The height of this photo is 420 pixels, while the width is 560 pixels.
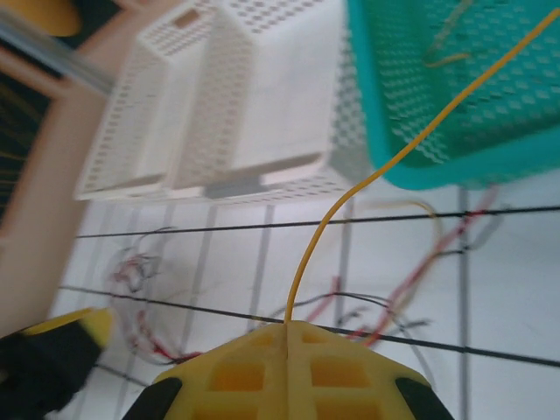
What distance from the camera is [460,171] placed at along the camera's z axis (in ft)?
0.58

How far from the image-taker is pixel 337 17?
42.9cm

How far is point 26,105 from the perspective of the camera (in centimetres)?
71.7

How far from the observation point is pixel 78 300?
60.6 cm

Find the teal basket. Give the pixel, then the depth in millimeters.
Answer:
[490, 162], 169 millimeters

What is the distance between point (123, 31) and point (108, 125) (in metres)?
0.23

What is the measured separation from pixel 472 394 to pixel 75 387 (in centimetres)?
30.4

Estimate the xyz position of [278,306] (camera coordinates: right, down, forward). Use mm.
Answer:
(-1, 93, 344)

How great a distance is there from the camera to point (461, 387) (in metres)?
0.23

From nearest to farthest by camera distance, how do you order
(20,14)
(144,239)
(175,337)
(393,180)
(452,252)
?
(393,180)
(452,252)
(175,337)
(144,239)
(20,14)

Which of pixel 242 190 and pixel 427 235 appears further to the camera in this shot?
pixel 242 190

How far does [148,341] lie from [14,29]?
27.41 inches

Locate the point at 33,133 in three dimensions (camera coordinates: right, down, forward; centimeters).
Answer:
(-51.9, -16.9, 72.2)

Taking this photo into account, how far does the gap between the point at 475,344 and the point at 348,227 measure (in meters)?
0.14

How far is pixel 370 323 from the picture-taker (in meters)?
0.28

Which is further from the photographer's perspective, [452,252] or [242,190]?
[242,190]

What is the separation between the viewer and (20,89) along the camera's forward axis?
711mm

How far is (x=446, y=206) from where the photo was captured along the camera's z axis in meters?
0.28
